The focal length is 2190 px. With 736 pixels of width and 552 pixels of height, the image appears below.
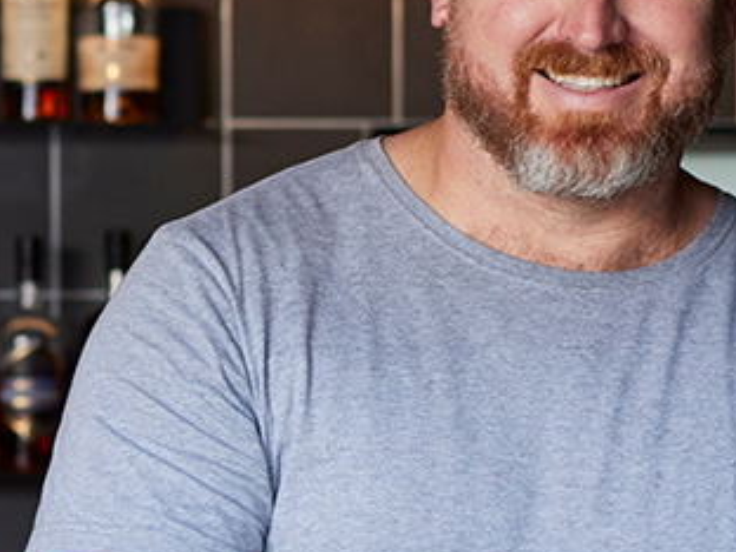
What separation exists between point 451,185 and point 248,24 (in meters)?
1.36

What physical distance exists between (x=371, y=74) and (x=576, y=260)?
1.37 metres

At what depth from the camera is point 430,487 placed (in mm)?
1245

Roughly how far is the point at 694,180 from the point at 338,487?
13.7 inches

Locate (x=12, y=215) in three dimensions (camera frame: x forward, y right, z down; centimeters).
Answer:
(268, -43, -7)

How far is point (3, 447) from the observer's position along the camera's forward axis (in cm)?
257

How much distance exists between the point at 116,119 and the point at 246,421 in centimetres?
137

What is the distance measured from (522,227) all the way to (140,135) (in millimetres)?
1389

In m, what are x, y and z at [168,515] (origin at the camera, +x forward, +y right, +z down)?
(1.19, -0.11, 0.13)

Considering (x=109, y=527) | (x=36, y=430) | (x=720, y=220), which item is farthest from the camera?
(x=36, y=430)

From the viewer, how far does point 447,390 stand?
1.28 metres

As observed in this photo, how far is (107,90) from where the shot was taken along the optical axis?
8.49 feet

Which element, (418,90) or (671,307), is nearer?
(671,307)

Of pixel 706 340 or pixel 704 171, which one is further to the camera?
pixel 704 171

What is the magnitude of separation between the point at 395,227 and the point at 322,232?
46 mm

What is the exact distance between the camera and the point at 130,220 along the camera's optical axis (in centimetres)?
268

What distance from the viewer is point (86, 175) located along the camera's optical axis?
105 inches

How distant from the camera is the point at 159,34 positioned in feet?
8.72

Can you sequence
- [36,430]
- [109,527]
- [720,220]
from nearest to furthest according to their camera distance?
[109,527] < [720,220] < [36,430]

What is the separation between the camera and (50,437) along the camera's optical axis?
2.55 metres

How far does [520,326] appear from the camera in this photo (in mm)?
1306

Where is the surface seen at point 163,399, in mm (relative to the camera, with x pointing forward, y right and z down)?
(1227, -114, 69)

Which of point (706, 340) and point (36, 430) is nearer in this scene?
point (706, 340)
